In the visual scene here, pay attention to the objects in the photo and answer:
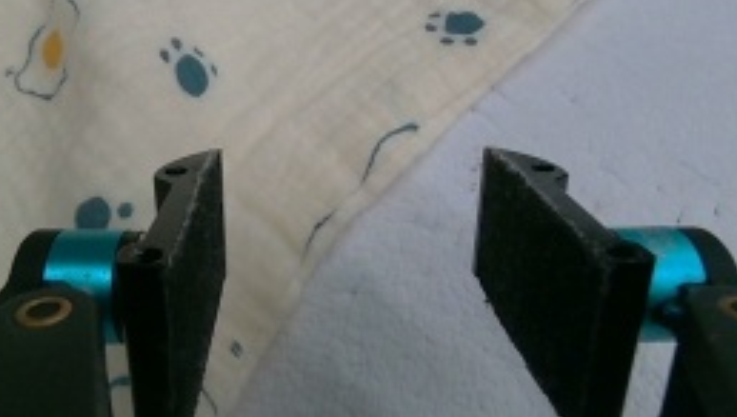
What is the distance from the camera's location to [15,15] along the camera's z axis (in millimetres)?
151

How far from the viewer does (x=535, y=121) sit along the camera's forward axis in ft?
0.534

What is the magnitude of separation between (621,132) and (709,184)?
2.3 cm

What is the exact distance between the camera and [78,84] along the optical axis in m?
0.144

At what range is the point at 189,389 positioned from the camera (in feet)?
0.256

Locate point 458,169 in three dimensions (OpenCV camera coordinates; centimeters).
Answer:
(2.1, -0.9, 15.2)

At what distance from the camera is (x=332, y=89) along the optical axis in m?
0.157

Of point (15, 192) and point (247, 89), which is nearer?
point (15, 192)

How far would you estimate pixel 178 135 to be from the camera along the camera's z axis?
14.2 cm

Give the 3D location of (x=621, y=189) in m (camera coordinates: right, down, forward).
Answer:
(0.059, -0.005, 0.157)

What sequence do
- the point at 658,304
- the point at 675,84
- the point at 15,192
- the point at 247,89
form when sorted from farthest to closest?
the point at 675,84 → the point at 247,89 → the point at 15,192 → the point at 658,304

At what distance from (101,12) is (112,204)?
0.208ft

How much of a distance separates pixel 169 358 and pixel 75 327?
13mm

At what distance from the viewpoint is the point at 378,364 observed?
126mm

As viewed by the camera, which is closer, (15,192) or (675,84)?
(15,192)

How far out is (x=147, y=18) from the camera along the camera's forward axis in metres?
0.157

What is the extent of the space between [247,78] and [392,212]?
0.050m

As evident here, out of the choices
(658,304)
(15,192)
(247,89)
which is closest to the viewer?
(658,304)

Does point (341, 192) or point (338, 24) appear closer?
point (341, 192)

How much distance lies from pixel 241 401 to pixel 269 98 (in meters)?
0.073

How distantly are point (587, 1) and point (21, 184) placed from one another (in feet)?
0.529

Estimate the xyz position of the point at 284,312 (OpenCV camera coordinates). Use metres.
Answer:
(-0.018, 0.021, 0.128)

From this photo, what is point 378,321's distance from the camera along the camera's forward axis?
0.131 m
